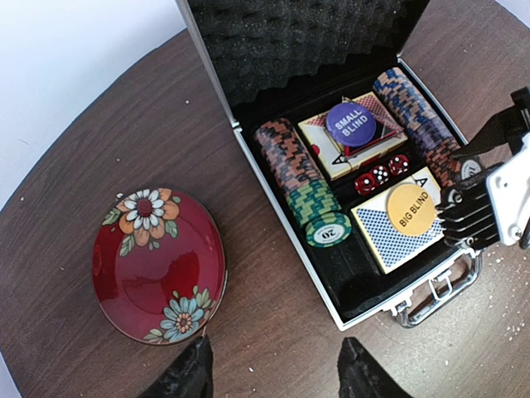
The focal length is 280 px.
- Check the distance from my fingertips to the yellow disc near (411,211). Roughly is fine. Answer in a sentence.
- Distance from the claw tips to the yellow disc near (411,211) is estimated at 18 centimetres.
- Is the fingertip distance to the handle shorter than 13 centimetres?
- Nope.
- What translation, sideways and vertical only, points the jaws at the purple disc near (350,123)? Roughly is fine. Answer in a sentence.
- In its own frame, the gripper should go toward the purple disc near (350,123) by 7 centimetres right and 6 centimetres up.
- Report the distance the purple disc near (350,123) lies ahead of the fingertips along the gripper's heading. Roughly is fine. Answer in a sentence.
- The fingertips would draw even with the purple disc near (350,123) after a forward move of 19 centimetres.
